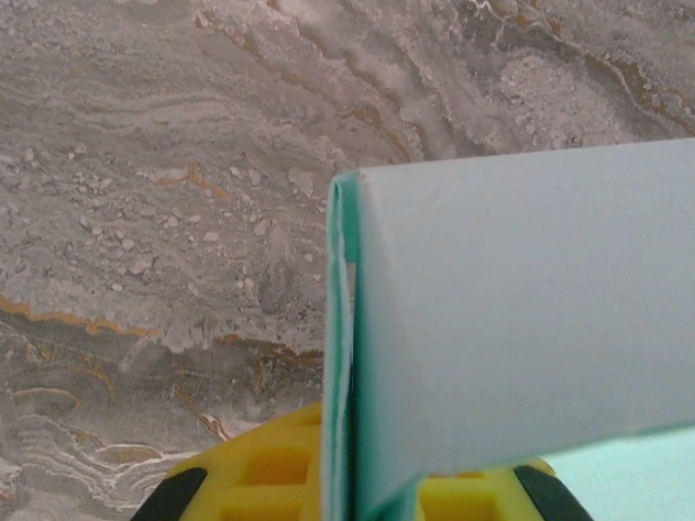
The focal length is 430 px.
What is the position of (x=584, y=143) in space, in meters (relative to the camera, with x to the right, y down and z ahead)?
(0.096, -0.047, 0.173)

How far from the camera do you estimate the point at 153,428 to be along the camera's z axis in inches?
5.08

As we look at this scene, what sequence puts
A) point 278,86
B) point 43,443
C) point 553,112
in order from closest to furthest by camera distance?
point 43,443 → point 278,86 → point 553,112

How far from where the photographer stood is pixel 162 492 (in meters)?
0.058

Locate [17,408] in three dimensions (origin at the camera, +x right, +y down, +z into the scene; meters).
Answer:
(-0.094, 0.042, 0.122)

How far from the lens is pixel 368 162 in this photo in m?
0.152

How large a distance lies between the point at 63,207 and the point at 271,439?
0.338 feet

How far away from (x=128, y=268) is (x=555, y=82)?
0.173 metres

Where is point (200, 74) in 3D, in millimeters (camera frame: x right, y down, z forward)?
(-48, -61, 142)

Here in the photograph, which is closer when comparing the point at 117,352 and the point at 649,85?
the point at 117,352

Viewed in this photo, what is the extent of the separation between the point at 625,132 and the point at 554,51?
0.148ft

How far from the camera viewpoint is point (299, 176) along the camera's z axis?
14.6 centimetres

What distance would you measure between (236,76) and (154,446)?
12.0 cm

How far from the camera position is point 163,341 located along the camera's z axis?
0.433ft

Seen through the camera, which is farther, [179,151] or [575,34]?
[575,34]

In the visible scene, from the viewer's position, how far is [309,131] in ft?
0.485

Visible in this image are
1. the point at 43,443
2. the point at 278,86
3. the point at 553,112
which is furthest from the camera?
the point at 553,112

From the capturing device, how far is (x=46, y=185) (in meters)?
0.129

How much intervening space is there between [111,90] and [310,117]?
0.063 meters

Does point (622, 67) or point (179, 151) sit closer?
point (179, 151)

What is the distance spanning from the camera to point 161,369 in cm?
13.1

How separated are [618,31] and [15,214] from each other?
23.6 centimetres

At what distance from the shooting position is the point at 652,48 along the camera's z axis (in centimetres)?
18.5
